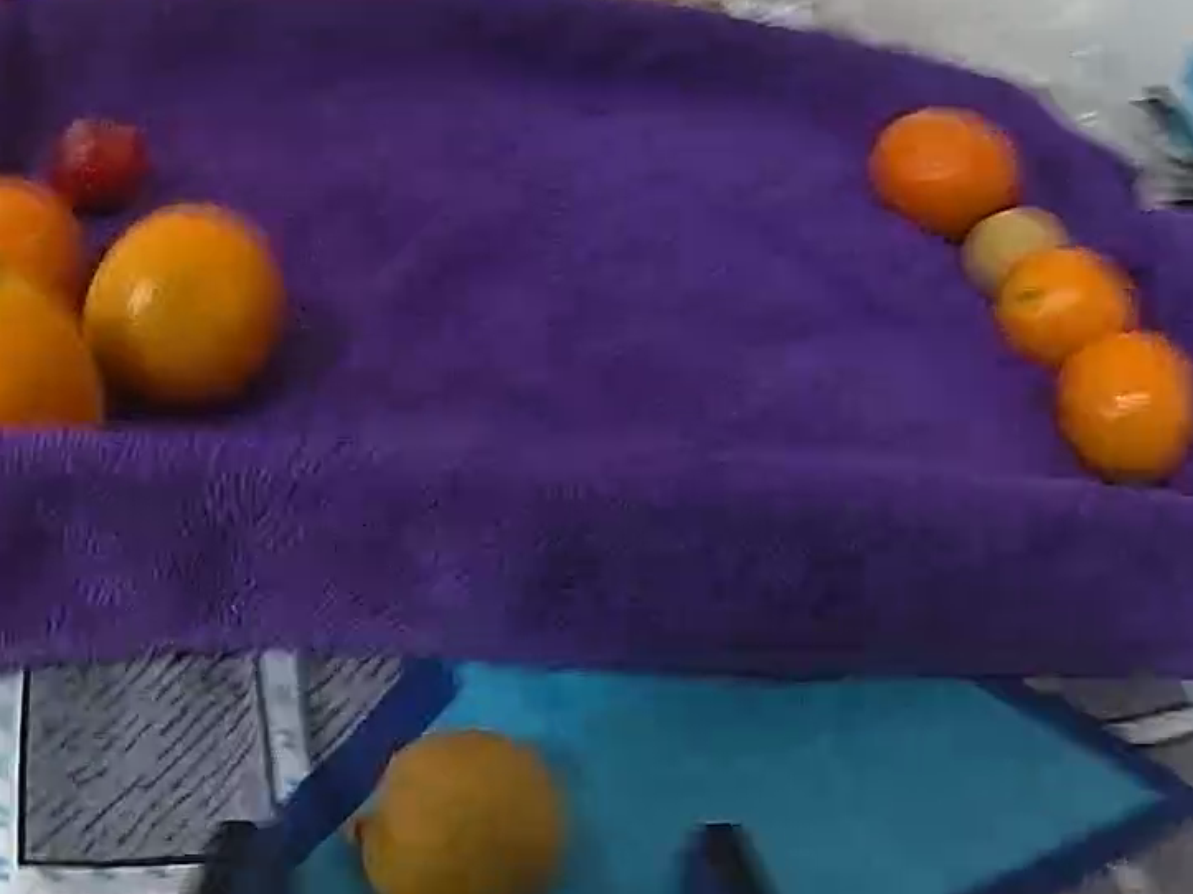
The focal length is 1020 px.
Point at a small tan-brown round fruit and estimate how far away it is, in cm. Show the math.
Position in the image: (462, 832)
Edges: (366, 877), (555, 782)
Span in pixels = sqrt((555 - 366)**2 + (877 - 782)**2) = 212 px
Real span ~ 2.5 cm
Depth = focal length * real span / span in pixels = 1020 * 2.5 / 212 = 12.0 cm
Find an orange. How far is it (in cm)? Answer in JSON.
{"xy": [187, 289], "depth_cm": 15.3}
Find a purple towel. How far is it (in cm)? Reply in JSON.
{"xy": [619, 378], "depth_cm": 18.8}
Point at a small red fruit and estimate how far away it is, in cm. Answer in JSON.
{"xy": [96, 170], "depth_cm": 19.9}
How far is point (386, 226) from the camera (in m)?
0.213
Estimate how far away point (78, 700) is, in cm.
13.7
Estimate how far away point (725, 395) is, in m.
0.189
